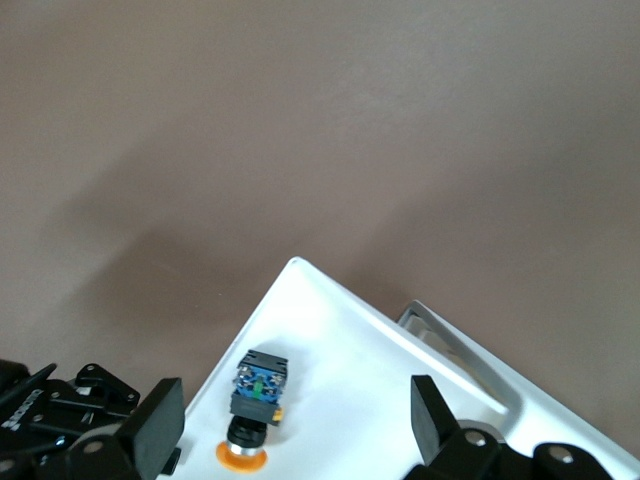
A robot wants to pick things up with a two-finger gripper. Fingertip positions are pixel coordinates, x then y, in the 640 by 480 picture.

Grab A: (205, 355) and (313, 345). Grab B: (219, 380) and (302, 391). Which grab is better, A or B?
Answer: B

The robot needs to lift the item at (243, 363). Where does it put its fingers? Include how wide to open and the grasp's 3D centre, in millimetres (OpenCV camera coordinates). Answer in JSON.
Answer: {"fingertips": [[224, 371], [300, 390]], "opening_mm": 58, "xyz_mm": [-44, 103, 286]}

